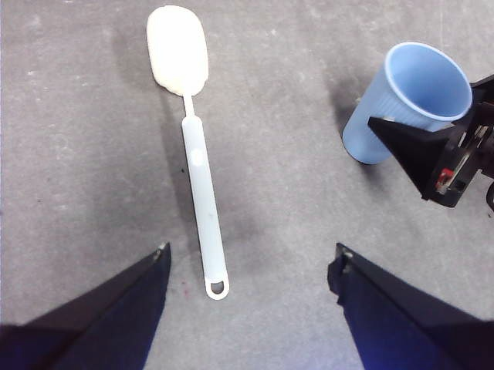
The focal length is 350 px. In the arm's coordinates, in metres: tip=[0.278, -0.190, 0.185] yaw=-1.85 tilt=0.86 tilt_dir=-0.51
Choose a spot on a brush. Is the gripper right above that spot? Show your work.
Brush: pixel (198, 165)
Spot straight below the gripper: (198, 314)
Gap right in the picture: about -0.011 m
Gap up in the picture: about 0.123 m
Picture right, in the arm's axes = (cos(yaw), sin(yaw)) = (cos(-1.85), sin(-1.85)) = (-0.276, -0.961)
Picture up, in the arm's axes = (-sin(yaw), cos(yaw)) = (0.961, -0.276)
Move = gap right * picture right + gap up * picture up = -0.011 * (-0.276, -0.961) + 0.123 * (0.961, -0.276) = (0.121, -0.023) m
New position = tip + move = (0.278, -0.190) + (0.121, -0.023) = (0.399, -0.213) m
Length of the move = sqrt(0.121^2 + (-0.023)^2) = 0.123 m
Lined up (within 0.02 m)? 0.123 >= 0.02, so no
